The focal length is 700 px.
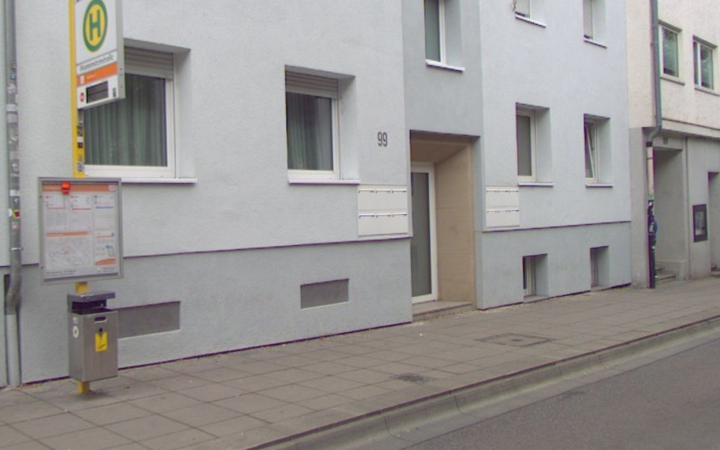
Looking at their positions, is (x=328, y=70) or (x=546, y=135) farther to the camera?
(x=546, y=135)

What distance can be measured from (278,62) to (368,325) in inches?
143

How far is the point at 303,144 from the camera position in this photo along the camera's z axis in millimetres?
9841

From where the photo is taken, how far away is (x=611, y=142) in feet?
53.3

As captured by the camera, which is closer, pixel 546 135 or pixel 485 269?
pixel 485 269

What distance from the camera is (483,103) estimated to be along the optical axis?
1204cm

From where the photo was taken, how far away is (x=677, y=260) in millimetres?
18656

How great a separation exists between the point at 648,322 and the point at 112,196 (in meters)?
8.10

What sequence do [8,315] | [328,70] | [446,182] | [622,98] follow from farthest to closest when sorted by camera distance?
1. [622,98]
2. [446,182]
3. [328,70]
4. [8,315]

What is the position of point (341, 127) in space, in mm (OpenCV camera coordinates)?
(-282, -1303, 9775)

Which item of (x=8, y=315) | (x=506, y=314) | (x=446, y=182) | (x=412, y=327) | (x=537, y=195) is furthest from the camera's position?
(x=537, y=195)

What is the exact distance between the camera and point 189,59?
7.50 metres

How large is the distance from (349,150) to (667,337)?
4.87 m

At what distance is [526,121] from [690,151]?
262 inches

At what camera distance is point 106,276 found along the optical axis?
598 cm

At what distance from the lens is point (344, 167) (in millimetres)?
9799

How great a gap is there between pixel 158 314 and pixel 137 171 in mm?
1507

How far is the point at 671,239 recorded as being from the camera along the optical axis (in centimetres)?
1910

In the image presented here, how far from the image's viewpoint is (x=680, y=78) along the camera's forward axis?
18.0 metres

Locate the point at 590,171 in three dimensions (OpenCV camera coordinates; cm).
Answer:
(458, -105, 1523)

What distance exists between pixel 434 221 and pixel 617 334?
346 centimetres

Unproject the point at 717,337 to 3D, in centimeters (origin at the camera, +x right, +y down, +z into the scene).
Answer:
(492, 151, 1088)
